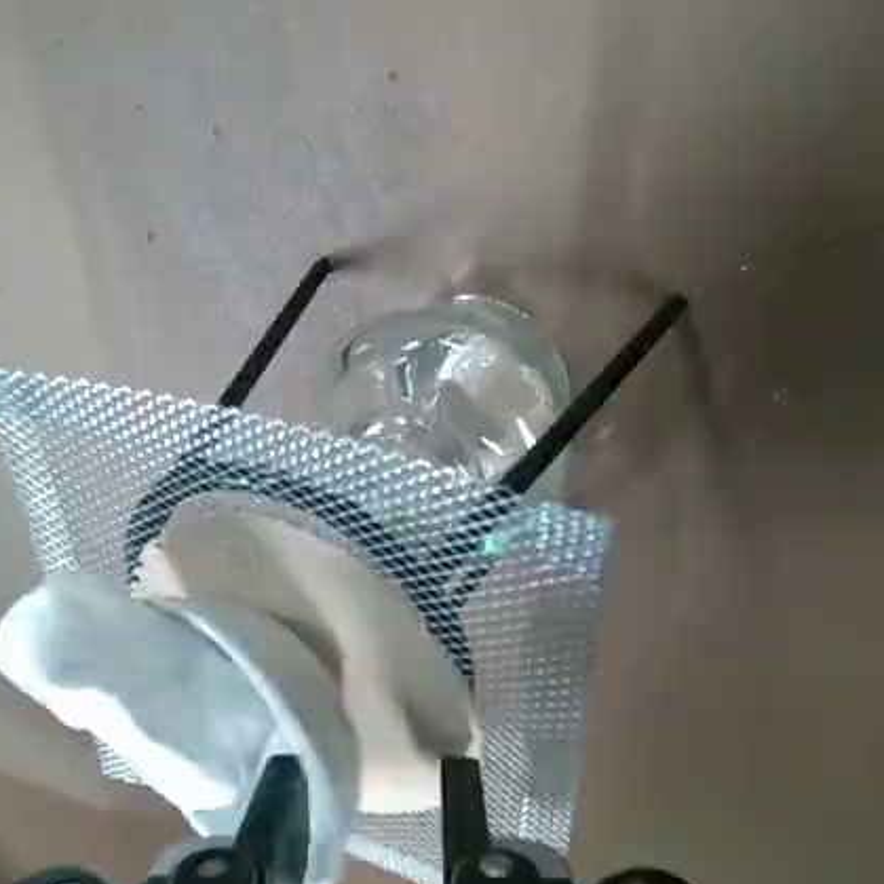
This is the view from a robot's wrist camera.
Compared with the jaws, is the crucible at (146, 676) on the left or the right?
left
